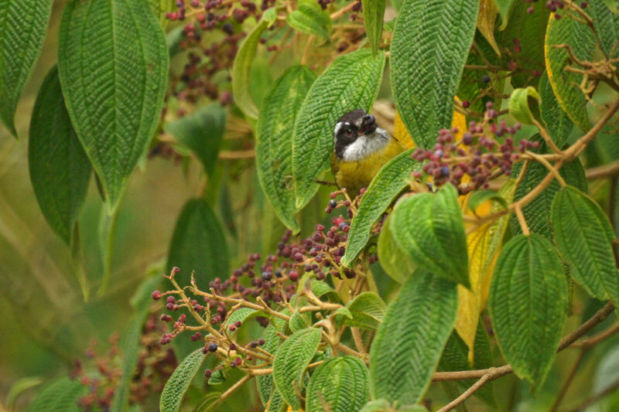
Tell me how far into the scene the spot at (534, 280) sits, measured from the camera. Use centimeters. That's 53.1 centimeters.
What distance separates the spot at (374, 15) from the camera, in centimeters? The camera is 60.9 centimeters from the spot at (374, 15).
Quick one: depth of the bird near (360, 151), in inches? Its depth is about 32.2 inches.
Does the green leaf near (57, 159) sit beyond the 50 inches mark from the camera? No
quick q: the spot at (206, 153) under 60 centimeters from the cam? No
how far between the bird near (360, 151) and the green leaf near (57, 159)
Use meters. Estimated: 0.204 meters.
